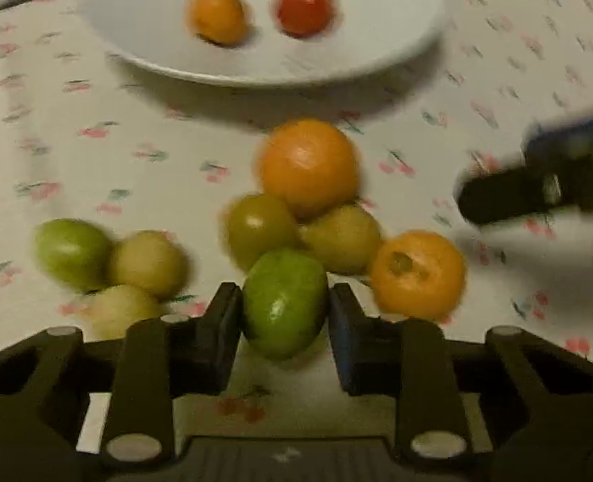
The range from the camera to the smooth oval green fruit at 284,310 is 5 inches.
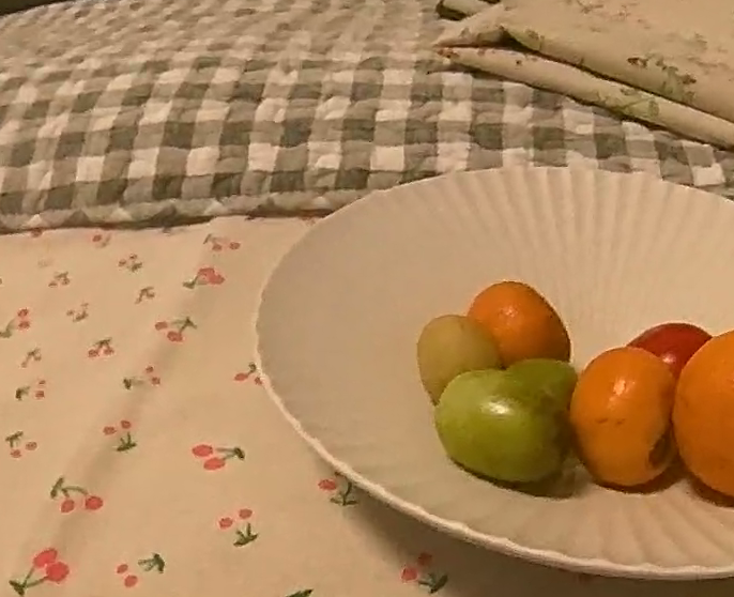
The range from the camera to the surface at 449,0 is 24 inches.
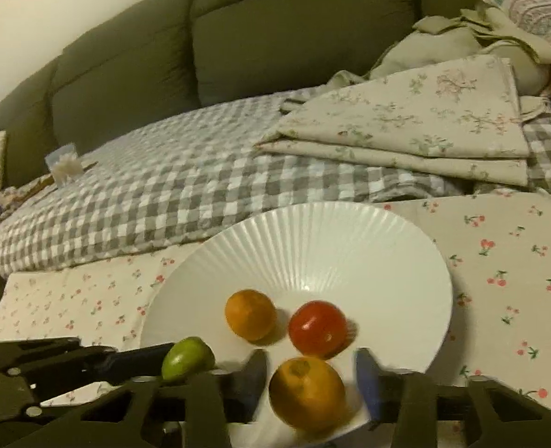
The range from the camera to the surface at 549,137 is 11 inches.
